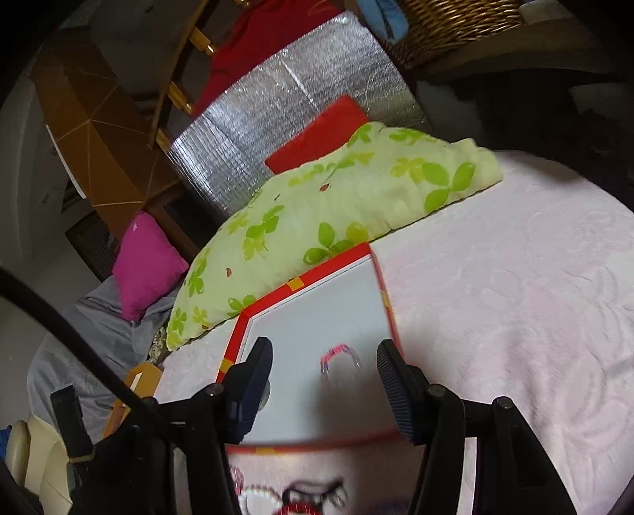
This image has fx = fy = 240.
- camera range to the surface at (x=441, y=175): 12.6 in
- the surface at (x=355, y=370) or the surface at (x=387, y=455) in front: the surface at (x=387, y=455)
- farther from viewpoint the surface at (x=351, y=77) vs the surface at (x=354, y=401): the surface at (x=351, y=77)
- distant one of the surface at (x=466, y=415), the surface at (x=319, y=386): the surface at (x=319, y=386)
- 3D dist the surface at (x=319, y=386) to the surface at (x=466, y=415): 7.9 in
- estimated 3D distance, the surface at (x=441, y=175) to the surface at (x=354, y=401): 13.2 in
